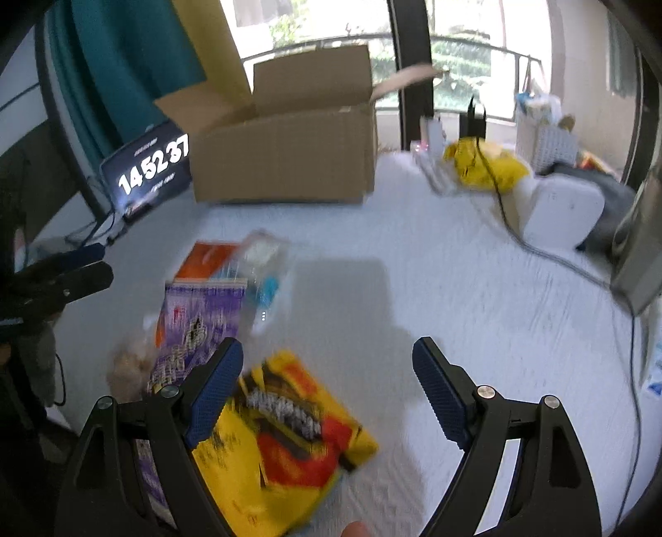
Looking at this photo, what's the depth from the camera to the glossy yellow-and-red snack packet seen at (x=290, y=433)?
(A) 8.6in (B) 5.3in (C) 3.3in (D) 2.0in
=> B
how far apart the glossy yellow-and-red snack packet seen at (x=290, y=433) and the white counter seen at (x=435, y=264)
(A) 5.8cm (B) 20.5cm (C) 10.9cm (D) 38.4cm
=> B
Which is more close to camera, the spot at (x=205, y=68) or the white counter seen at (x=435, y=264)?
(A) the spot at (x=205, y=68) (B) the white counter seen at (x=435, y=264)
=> B
